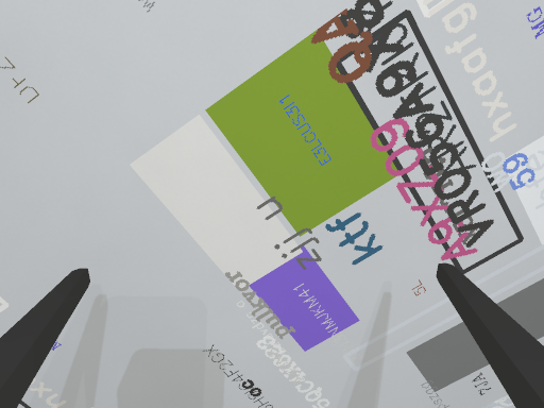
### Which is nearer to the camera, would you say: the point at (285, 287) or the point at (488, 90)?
point at (488, 90)

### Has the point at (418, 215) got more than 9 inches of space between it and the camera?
No.

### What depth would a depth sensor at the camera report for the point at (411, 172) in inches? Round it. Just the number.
5

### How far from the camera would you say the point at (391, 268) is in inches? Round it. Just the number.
6

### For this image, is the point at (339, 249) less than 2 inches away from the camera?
No.

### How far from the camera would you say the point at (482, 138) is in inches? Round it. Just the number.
5

